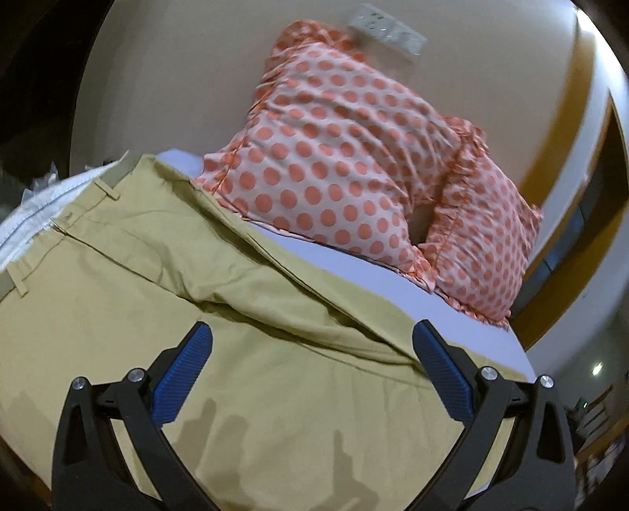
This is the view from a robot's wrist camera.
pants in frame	True
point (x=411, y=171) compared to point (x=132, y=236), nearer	Point (x=132, y=236)
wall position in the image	(x=177, y=72)
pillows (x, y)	(x=337, y=157)
